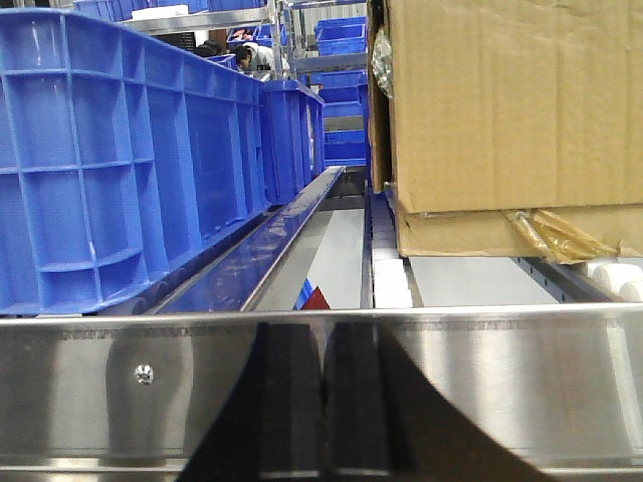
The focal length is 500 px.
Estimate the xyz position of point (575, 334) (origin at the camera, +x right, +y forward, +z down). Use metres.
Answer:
(0.110, 0.218, 0.047)

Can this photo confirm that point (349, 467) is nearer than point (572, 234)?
Yes

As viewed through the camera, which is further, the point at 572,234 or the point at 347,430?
the point at 572,234

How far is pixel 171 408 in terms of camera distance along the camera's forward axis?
0.229 m

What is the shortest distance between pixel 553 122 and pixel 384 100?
13.4cm

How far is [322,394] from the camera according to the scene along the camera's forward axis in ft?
0.283

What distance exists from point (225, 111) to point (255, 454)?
477 mm

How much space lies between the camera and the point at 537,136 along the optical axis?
343 millimetres

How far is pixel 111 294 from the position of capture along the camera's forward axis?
295mm

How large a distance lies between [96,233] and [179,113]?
0.434 feet

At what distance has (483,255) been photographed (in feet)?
1.240

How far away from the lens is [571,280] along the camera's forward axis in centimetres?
34.2

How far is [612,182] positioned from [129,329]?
0.321 meters

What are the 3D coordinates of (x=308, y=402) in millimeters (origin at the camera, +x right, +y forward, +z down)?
(-2, 83, 29)

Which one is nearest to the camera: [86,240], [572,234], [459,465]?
[459,465]

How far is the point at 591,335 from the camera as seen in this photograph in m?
0.217

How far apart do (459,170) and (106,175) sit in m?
0.232

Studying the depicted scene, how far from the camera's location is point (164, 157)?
0.360 m

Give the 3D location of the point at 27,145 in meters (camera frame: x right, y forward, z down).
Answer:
(-0.157, 0.269, -0.044)

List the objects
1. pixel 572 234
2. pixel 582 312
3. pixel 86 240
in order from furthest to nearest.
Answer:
pixel 572 234, pixel 86 240, pixel 582 312

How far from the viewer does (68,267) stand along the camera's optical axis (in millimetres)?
282

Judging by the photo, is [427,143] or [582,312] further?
[427,143]

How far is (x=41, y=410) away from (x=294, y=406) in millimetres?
206
